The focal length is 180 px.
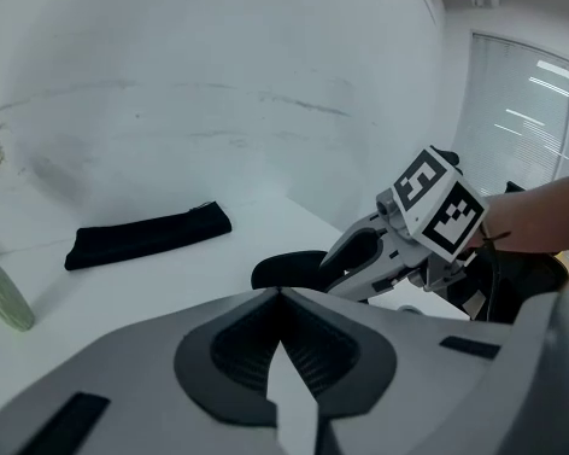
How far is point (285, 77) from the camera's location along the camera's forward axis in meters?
0.38

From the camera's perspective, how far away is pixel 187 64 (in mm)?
245

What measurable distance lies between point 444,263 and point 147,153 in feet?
1.65

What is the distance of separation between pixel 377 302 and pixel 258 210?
369mm

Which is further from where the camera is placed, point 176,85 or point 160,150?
point 160,150

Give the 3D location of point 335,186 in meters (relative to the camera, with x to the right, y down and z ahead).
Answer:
(0.231, -0.181, 0.784)

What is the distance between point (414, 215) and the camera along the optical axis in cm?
13.2

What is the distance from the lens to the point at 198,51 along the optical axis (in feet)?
0.79

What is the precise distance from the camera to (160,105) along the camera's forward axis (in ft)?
0.87

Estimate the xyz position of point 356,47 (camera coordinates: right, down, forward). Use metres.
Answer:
(0.266, -0.631, 0.436)

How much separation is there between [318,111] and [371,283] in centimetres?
54.0

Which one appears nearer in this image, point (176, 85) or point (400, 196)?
point (400, 196)

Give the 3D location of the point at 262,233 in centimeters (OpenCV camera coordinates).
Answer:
(-5.3, 1.5, 43.4)

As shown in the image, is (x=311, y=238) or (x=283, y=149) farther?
(x=283, y=149)

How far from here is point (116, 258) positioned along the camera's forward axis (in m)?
0.27

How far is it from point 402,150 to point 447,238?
1.35 meters

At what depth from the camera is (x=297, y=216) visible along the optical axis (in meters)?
0.52

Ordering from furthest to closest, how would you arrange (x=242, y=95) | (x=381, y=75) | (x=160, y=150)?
1. (x=381, y=75)
2. (x=242, y=95)
3. (x=160, y=150)

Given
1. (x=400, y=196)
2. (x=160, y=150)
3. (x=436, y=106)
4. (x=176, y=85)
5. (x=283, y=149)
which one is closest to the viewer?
(x=400, y=196)

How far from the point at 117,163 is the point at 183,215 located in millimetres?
190

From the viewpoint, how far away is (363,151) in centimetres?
78.7

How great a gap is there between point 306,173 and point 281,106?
0.26 m

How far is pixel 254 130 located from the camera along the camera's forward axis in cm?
42.2
